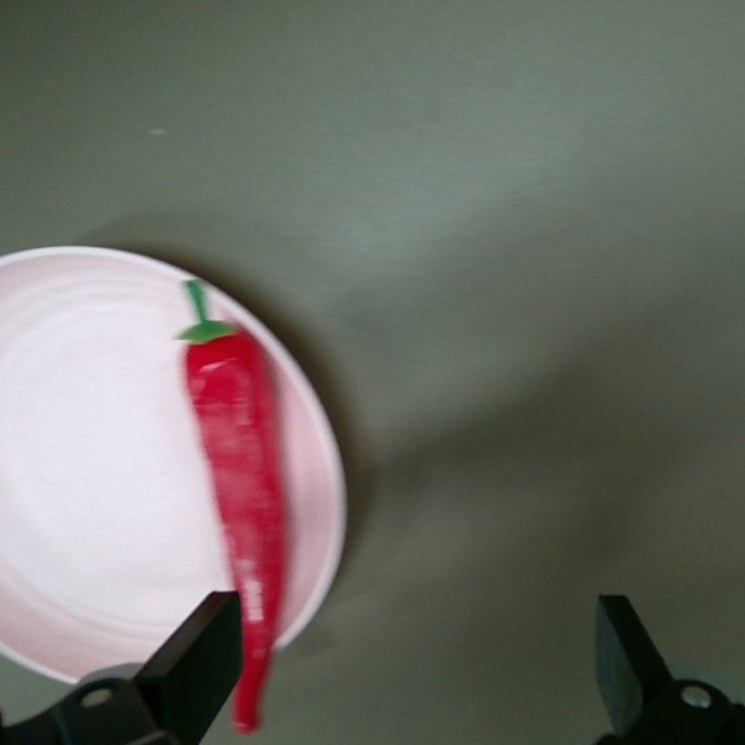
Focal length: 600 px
Tell me whether the jaws would still fall short of the pink plate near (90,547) once pushed 5.2 cm along their axis. -> yes
I need to line up with the pink plate. How far sideways? Report lengths in cm. Round it. -> left: 16 cm
Along the gripper's pointing direction, would the red chili pepper lie beyond a 3.3 cm advance? -> yes
What's the left-right and up-down distance between where the gripper is pointing and the red chili pepper? Report lengths in cm. Round it. -> left: 8 cm, up: 5 cm
